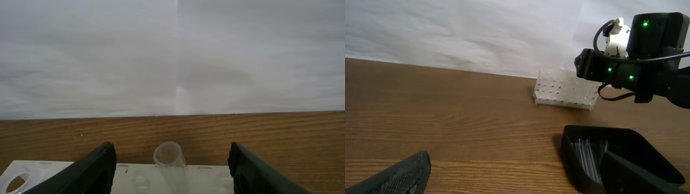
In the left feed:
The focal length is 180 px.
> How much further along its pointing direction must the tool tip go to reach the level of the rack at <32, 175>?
About 1.4cm
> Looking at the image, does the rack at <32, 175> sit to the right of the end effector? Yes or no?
No
